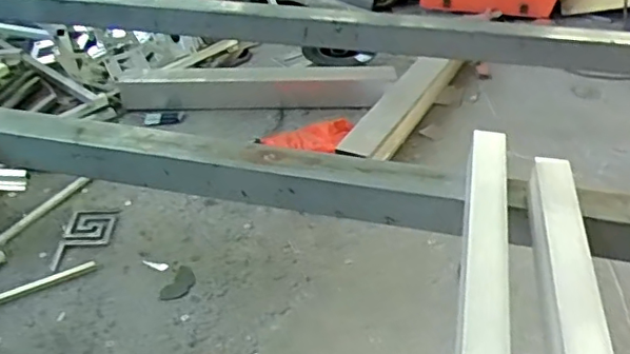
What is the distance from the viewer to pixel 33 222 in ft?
4.976

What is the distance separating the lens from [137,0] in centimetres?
152.9

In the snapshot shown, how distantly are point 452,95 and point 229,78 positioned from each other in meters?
0.775

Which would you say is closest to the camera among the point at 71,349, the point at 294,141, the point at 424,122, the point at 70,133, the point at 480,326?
the point at 480,326

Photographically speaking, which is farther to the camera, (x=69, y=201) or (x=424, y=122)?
(x=424, y=122)

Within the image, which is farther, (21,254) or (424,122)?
(424,122)

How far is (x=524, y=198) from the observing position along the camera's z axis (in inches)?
38.77

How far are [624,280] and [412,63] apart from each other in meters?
1.024

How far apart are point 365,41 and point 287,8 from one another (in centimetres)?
20.9

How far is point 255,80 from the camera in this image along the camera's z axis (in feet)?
6.359

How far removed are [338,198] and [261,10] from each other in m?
0.680

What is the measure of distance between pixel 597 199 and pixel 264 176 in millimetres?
532

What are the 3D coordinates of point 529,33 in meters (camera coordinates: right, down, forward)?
(0.530, -0.356, 1.535)

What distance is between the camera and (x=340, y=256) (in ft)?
4.853

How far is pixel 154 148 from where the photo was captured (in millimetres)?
1059

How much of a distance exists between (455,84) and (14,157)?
150.0 centimetres

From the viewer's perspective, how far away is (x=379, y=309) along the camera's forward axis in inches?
53.87

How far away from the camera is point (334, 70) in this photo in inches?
79.95

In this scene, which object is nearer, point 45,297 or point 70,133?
point 70,133

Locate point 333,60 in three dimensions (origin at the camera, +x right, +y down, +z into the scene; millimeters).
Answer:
(60, -382, 2035)

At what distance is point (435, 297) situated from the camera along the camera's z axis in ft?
4.537

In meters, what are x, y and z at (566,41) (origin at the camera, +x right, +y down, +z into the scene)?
(0.613, -0.330, 1.515)

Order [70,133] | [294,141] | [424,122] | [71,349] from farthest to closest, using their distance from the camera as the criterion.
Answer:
[424,122] > [294,141] > [71,349] > [70,133]
